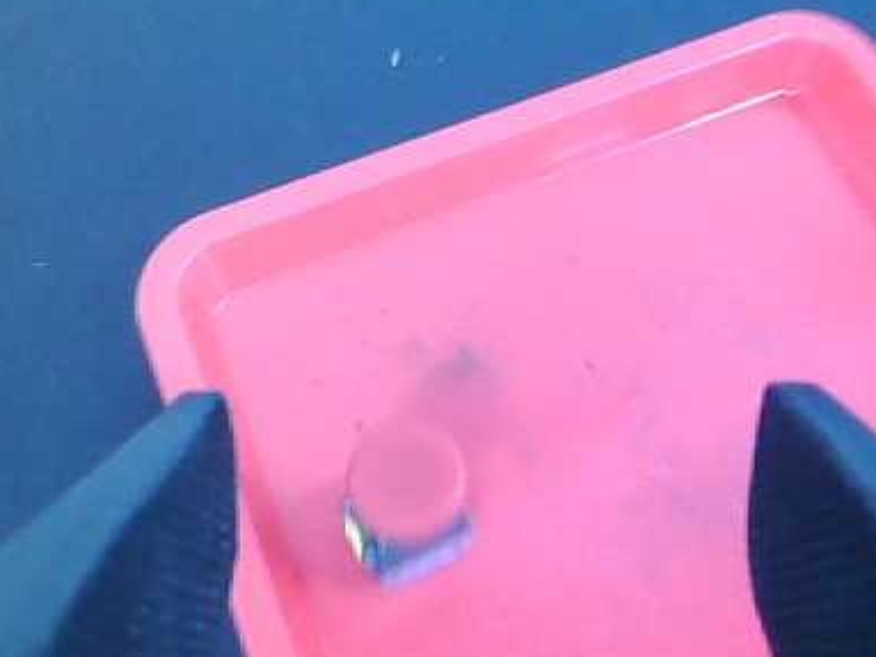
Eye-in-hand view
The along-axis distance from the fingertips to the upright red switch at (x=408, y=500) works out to 19 centimetres.
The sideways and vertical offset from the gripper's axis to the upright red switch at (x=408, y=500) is 3 centimetres to the left and 15 centimetres down.
